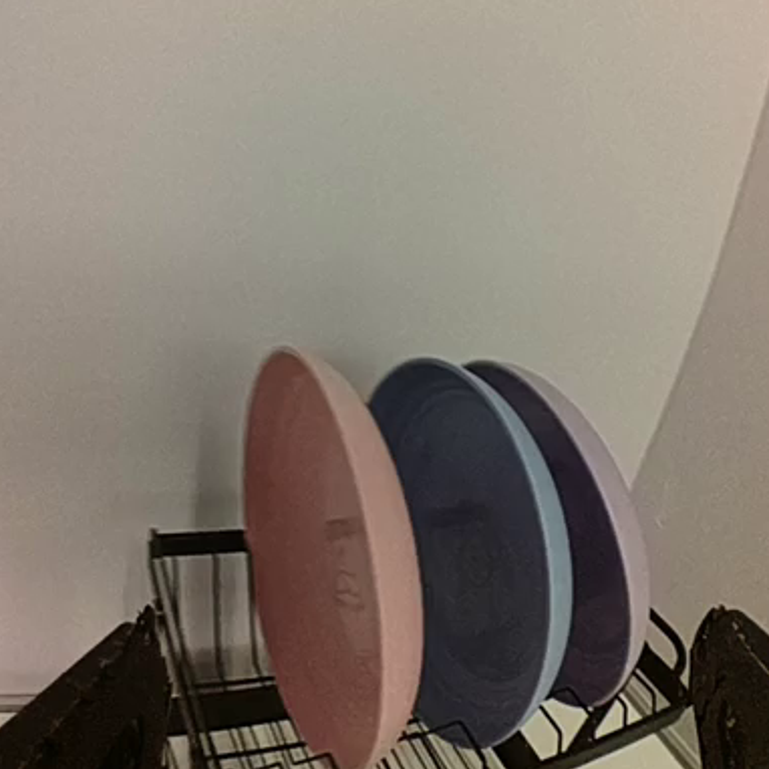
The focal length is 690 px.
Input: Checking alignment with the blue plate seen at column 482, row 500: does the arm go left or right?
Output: Right.
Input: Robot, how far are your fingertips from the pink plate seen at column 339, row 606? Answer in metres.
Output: Something like 0.225 metres.
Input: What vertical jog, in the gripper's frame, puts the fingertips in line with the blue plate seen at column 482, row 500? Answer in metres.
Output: You'd move 0.109 metres down.
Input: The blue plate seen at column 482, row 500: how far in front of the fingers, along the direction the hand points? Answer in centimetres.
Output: 16.0 centimetres forward.
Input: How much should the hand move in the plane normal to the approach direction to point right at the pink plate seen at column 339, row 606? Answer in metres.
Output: Move the gripper 0.040 metres left and 0.165 metres down.
